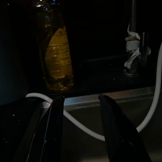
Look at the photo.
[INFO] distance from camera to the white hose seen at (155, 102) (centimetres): 33
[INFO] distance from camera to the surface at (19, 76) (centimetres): 33
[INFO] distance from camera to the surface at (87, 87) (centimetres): 37
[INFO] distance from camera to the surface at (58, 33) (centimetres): 32
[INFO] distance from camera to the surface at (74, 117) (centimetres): 34
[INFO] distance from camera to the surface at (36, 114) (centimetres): 31
